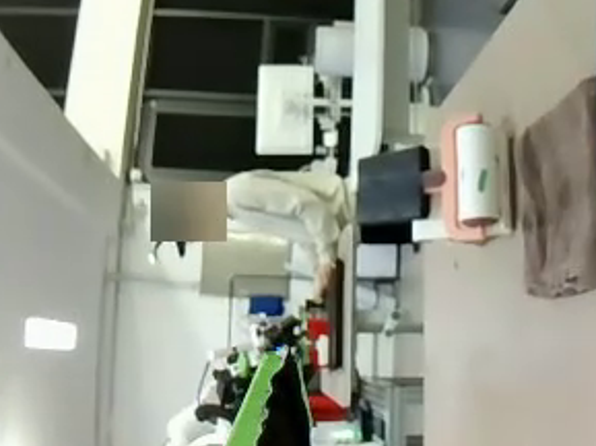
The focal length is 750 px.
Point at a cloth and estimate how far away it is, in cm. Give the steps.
Location: (561, 147)
Edge pixels: (556, 106), (568, 294)
Size in pixels = sqrt((568 - 556)^2 + (294 - 106)^2) = 188 px
True size ≈ 15.8 cm
Distance from the camera = focal length * true size / size in pixels = 750 * 15.8 / 188 = 63.0 cm
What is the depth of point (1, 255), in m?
3.586
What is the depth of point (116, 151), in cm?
568.5
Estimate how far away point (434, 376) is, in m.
1.085
